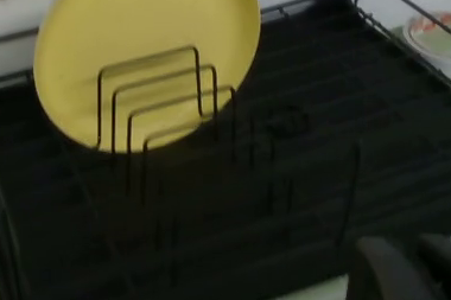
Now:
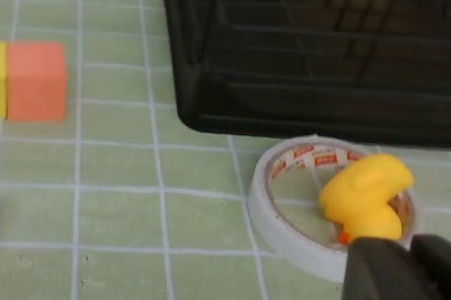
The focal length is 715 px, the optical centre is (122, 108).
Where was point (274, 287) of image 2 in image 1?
out of view
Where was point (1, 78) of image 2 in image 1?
out of view
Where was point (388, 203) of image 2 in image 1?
out of view
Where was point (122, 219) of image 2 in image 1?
out of view
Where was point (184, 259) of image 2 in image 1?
out of view
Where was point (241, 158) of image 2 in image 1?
out of view
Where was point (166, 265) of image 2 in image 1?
out of view
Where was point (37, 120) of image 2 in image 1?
out of view
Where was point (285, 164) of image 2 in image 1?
out of view
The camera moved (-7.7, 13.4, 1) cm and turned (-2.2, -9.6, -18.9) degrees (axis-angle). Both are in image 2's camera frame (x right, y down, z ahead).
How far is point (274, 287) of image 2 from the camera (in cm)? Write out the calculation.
Same point in image 1: out of view, so can't triangulate
Depth ≈ 38.8 cm
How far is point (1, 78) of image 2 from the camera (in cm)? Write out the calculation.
Same point in image 1: out of view, so can't triangulate
Depth ≈ 45.2 cm
